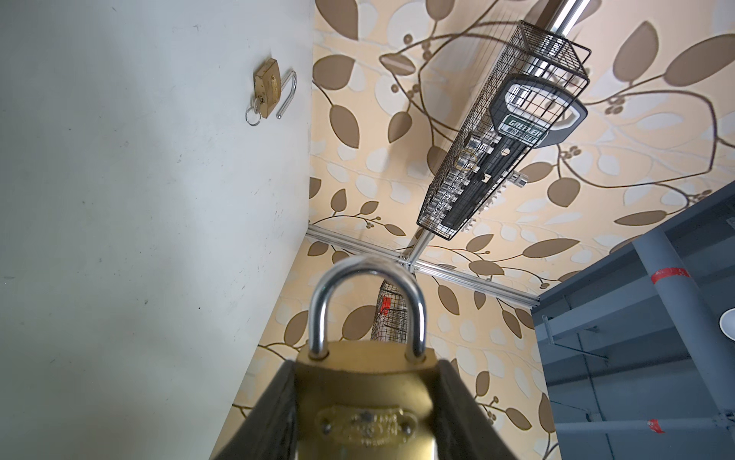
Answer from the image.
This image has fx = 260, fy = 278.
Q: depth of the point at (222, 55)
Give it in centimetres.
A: 25.9
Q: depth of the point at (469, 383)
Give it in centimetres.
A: 80.4
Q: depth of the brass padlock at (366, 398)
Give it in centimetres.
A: 7.7
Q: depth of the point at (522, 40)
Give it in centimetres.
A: 40.4
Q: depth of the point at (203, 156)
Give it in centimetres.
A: 27.3
